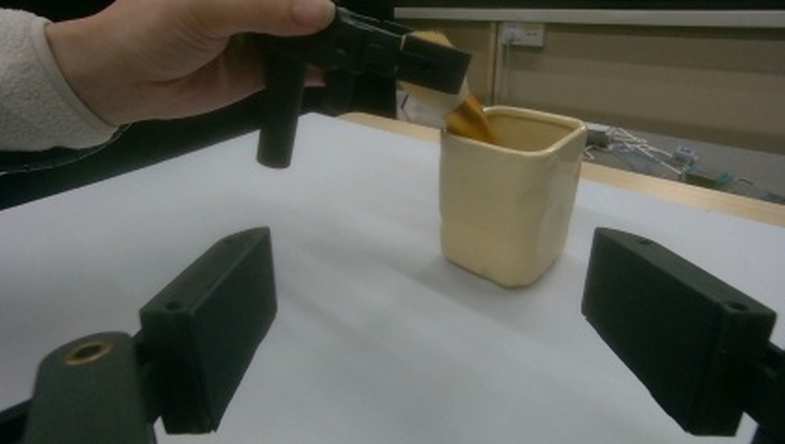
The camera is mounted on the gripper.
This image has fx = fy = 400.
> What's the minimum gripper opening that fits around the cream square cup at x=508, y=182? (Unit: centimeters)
10 cm
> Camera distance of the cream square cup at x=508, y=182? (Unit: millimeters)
250 mm
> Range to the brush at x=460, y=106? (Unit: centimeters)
26 cm
